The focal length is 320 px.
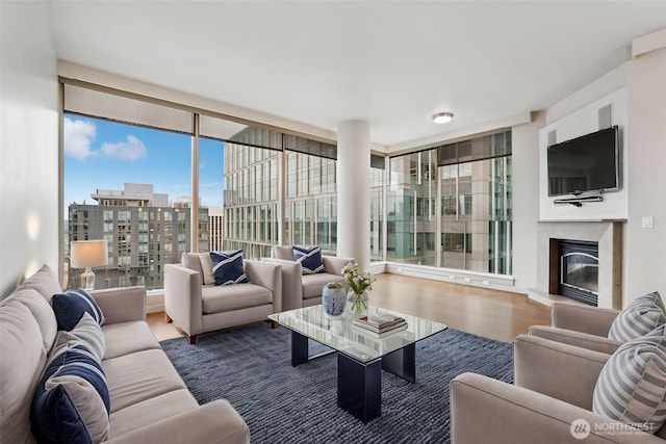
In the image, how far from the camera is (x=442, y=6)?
2.46m

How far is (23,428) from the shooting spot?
870 millimetres

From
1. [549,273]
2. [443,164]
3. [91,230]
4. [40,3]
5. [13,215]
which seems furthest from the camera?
[443,164]

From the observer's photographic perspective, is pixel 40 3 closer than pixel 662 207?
Yes

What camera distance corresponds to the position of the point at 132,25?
2695 millimetres

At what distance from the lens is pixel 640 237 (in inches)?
115

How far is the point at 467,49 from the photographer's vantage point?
3.04m

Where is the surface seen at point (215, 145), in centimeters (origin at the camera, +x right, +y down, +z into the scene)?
(-169, -111, 462)

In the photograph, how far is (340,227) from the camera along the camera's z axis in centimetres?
538

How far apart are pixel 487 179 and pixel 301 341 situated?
4.64 metres

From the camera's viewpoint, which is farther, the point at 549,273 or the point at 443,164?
the point at 443,164

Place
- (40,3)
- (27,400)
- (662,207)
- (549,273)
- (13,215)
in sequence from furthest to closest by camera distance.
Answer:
(549,273), (662,207), (40,3), (13,215), (27,400)

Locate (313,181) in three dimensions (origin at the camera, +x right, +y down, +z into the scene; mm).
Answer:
(-358, -755, 5965)

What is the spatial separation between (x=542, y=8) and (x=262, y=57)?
243cm

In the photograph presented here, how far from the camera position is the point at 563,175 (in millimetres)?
4121

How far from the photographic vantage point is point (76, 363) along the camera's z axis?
44.7 inches

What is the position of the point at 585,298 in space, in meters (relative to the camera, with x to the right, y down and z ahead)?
(3.16, 0.96, 4.02)

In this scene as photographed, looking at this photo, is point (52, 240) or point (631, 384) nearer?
point (631, 384)

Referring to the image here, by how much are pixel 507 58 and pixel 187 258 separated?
155 inches

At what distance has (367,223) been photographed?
5.38 meters

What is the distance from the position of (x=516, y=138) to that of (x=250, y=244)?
4.52m

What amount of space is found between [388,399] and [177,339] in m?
2.10

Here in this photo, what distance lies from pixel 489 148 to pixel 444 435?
4.94m
